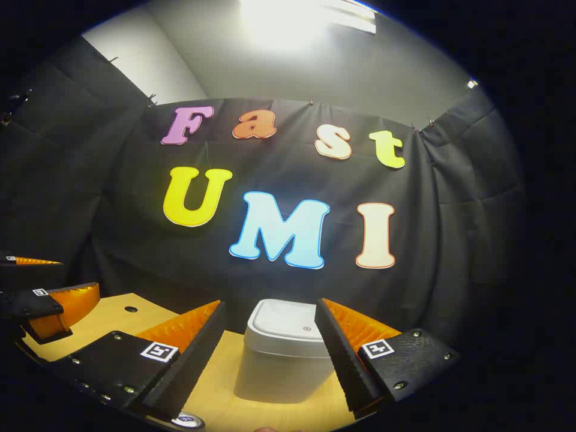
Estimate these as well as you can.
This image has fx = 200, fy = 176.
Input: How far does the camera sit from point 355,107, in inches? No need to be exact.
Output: 42 inches.
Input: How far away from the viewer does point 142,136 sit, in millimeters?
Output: Around 756 millimeters.
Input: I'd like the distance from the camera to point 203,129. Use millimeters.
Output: It's roughly 828 millimeters from the lens.
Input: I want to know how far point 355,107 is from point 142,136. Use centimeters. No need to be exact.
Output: I'd say 136 centimeters.
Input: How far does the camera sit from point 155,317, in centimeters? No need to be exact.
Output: About 48 centimeters.
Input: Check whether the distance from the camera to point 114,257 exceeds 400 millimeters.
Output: Yes.
